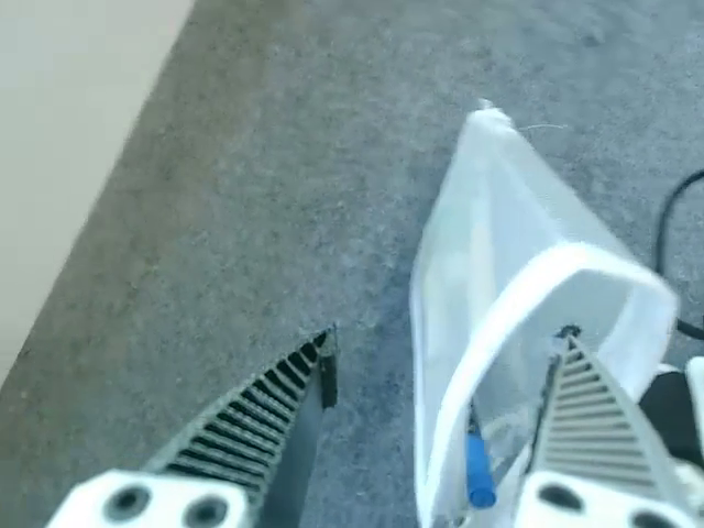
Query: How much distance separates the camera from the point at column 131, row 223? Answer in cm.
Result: About 45.0 cm
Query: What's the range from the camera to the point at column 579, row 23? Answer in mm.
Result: About 359 mm
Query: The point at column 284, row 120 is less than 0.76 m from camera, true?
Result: Yep
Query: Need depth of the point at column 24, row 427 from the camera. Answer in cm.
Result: About 43.4 cm
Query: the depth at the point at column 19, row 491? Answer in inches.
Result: About 16.5 in
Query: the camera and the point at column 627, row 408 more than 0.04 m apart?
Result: Yep
